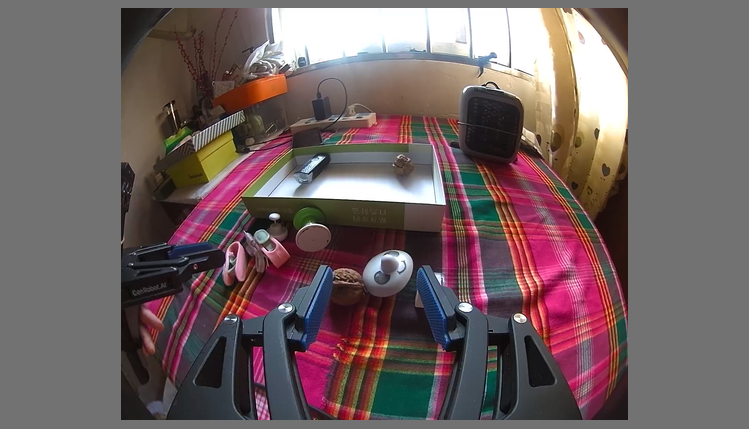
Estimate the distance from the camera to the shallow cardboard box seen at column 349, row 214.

193 mm.

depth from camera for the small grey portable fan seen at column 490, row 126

252 mm.

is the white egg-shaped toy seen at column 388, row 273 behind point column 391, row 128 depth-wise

No.

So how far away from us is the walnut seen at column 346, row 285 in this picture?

133 mm.

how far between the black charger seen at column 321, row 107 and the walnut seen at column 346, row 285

516 mm.

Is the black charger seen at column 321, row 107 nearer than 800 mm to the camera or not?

Yes.

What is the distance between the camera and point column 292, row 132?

522 mm.

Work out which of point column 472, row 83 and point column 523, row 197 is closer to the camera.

Point column 523, row 197.

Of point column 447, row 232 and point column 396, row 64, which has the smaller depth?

Point column 447, row 232.

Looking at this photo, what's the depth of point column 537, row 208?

200 mm.

